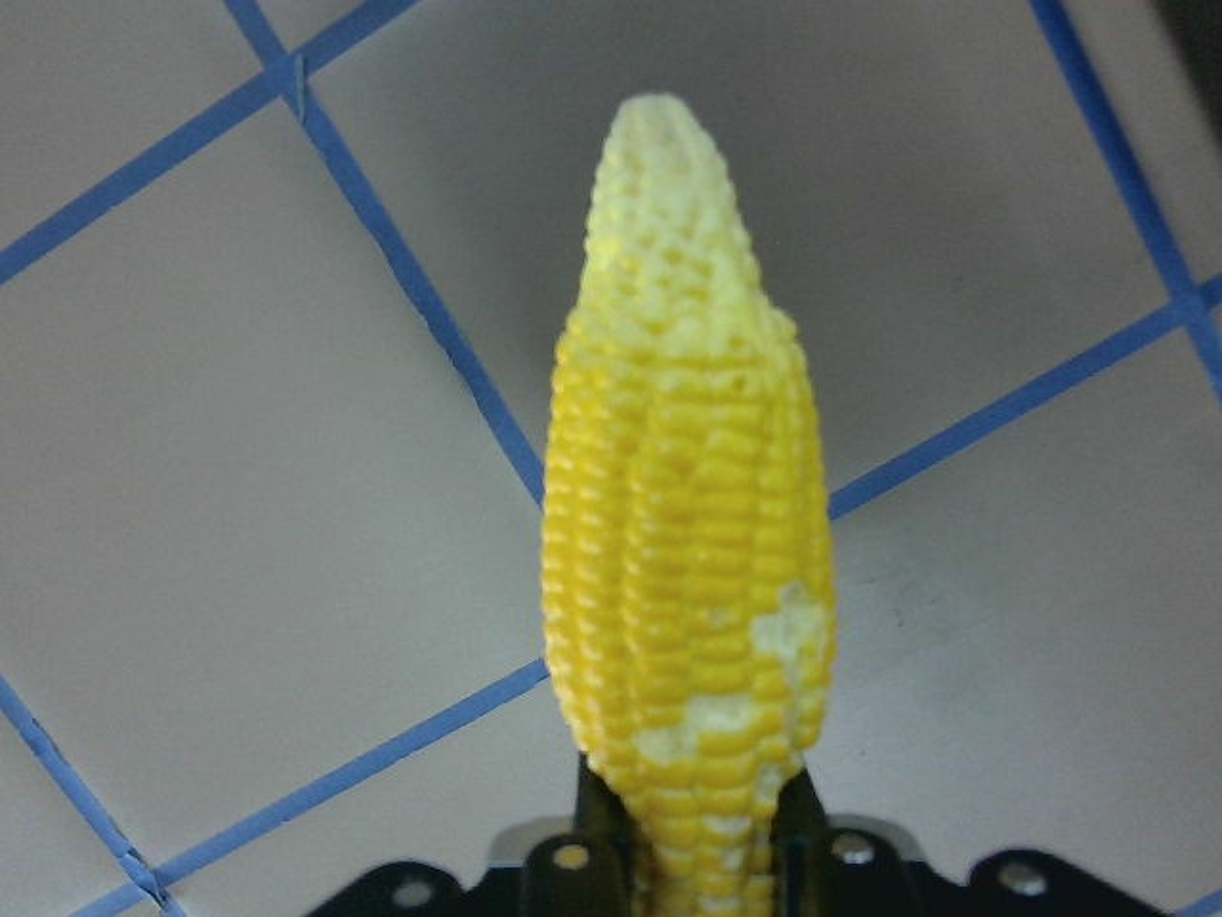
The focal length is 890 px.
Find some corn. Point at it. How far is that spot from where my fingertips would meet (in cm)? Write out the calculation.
Where the fingertips would meet: at (684, 779), depth ≈ 16.0 cm
Corn: at (690, 625), depth ≈ 11.0 cm
Ahead = object depth − fingertip depth = 11.0 − 16.0 = -5.0 cm
Right of the fingertips ≈ -0.3 cm
Down from the fingertips ≈ -3.7 cm
Straight-line distance = √(ahead² + right² + down²) = √((-5.0)² + (-0.3)² + (-3.7)²) = 6.2 cm
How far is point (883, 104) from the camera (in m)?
0.311
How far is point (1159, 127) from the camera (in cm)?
31.1
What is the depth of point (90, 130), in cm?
31.8
